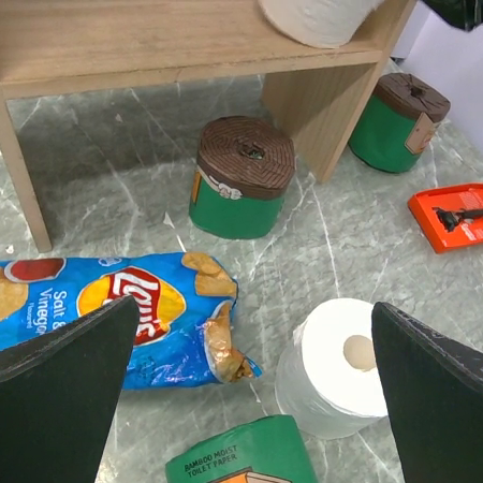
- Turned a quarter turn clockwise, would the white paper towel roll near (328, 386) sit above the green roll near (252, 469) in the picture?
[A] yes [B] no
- B
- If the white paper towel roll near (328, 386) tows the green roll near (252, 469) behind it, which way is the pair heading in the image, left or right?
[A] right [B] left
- A
